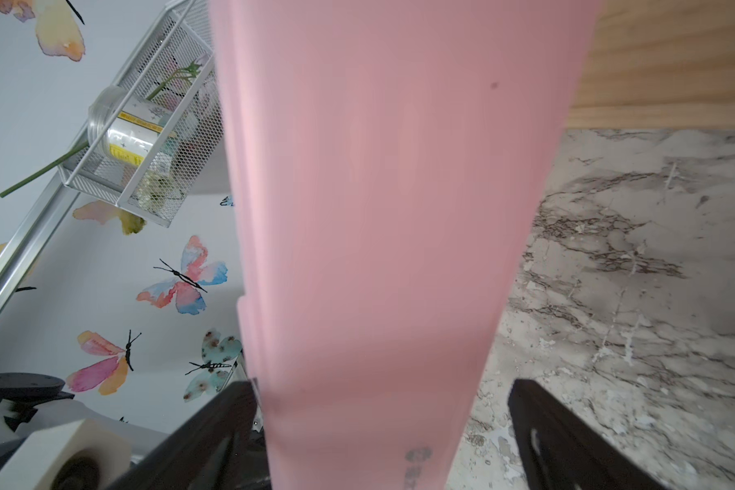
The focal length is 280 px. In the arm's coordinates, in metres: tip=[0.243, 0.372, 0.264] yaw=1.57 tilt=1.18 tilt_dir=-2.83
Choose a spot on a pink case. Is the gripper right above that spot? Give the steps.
Pink case: at (394, 106)
Spot straight below the gripper: (544, 434)
Gap right in the picture ~ 0.045 m (as if seen from straight overhead; perspective puts the point's pixel left of the landing spot)
Gap up in the picture ~ 0.039 m
Picture right, in the arm's axes = (cos(yaw), sin(yaw)) = (cos(1.57), sin(1.57)) = (0.001, 1.000)
Picture up, in the arm's axes = (-sin(yaw), cos(yaw)) = (-1.000, 0.001)
Move = gap right * picture right + gap up * picture up = 0.045 * (0.001, 1.000) + 0.039 * (-1.000, 0.001) = (-0.039, 0.045) m
Target = tip + move = (0.243, 0.372) + (-0.039, 0.045) = (0.204, 0.417) m
Distance to move = sqrt((-0.039)**2 + 0.045**2) = 0.060 m
Lined up (within 0.02 m)? 0.060 >= 0.02, so no
